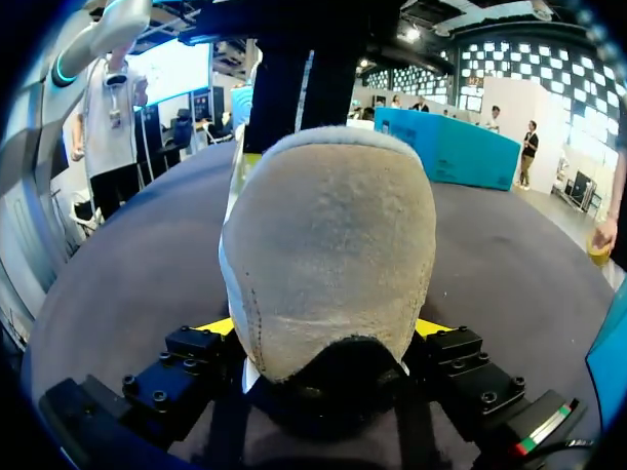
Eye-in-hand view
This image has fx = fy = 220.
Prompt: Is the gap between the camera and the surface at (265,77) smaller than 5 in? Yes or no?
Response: Yes.

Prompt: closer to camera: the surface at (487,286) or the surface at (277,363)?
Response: The surface at (277,363).

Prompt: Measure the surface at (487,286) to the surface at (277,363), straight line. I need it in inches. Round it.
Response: Approximately 8 in.

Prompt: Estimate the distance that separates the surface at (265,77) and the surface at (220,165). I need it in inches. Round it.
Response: Approximately 18 in.

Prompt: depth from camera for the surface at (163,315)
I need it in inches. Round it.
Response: Approximately 5 in.

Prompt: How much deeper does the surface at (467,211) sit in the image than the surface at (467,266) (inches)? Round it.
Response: Approximately 4 in.

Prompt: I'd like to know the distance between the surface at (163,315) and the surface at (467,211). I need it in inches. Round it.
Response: Approximately 16 in.

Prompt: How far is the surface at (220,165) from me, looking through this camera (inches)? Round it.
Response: Approximately 19 in.

